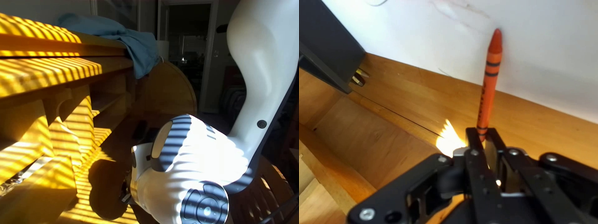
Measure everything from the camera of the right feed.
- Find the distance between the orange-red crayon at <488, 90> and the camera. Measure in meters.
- Estimated at 0.142 m.
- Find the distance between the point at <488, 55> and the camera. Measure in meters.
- Estimated at 0.128 m.
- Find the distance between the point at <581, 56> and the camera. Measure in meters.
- Estimated at 0.101 m.
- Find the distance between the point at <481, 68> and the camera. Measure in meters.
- Estimated at 0.153 m.
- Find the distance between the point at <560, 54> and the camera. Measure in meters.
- Estimated at 0.107 m.
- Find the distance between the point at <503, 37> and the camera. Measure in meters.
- Estimated at 0.118 m.
